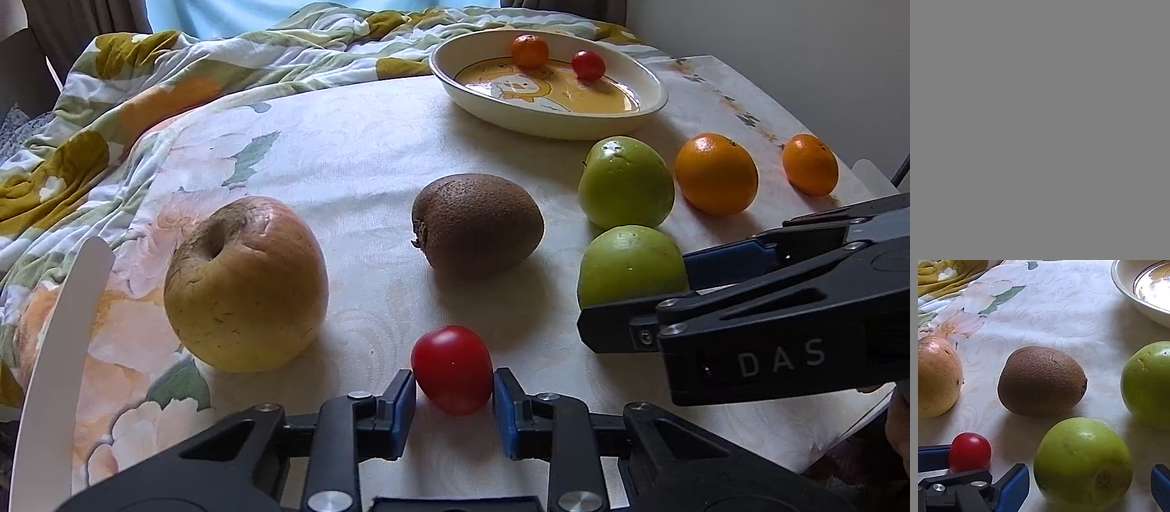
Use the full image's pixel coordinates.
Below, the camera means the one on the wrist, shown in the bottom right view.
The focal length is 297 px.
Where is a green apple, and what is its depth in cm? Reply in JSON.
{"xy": [1083, 465], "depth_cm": 11.7}
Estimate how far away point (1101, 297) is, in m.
0.299
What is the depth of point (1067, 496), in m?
0.118
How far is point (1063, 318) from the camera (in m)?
0.286
